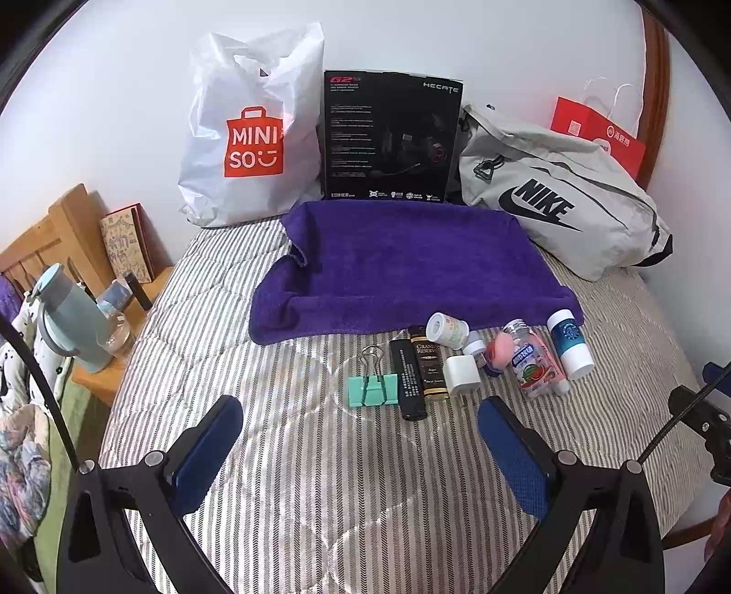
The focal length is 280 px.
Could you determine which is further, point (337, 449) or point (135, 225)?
point (135, 225)

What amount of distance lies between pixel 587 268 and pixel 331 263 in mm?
400

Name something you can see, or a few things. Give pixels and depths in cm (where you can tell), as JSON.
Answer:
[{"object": "clear candy bottle", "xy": [530, 365]}, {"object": "purple towel", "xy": [402, 260], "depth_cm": 34.9}, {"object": "green binder clip", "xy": [371, 389], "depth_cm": 23.0}, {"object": "Miniso bag", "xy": [256, 133], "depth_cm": 29.3}, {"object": "blue flask", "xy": [68, 320]}, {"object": "grey Nike bag", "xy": [557, 201], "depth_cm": 32.2}]

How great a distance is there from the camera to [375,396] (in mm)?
229

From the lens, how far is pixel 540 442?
0.071m

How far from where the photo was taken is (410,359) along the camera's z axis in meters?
0.251

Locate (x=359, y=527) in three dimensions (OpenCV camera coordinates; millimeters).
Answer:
(-1, 153, 162)

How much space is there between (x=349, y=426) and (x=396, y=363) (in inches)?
2.79

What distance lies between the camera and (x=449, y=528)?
0.520ft

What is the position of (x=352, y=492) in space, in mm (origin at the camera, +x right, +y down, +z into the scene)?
(-7, 131, 180)

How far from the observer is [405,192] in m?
0.445

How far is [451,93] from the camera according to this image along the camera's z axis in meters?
0.308

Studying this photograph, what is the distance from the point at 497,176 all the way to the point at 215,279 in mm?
456

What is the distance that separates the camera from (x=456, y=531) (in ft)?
0.512

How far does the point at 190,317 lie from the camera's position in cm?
29.0

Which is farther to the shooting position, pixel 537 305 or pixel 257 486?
pixel 537 305

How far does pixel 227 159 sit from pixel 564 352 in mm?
488

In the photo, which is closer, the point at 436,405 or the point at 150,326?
the point at 436,405
